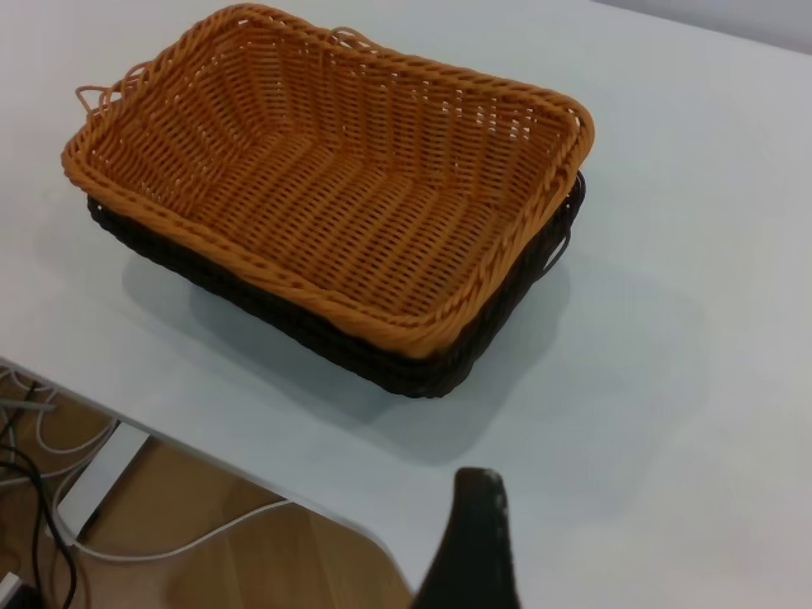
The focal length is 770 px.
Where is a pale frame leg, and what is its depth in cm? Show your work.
Location: (95, 477)
Edge pixels: (86, 467), (112, 486)
Size in the image = sqrt((112 - 86)**2 + (486 - 467)**2) = 32 px
True size ~ 6.0 cm
Depth = focal length * true size / size in the image = 770 * 6.0 / 32 = 144.4 cm
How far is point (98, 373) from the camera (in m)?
0.558
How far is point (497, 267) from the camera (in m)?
0.420
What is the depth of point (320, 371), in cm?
55.0
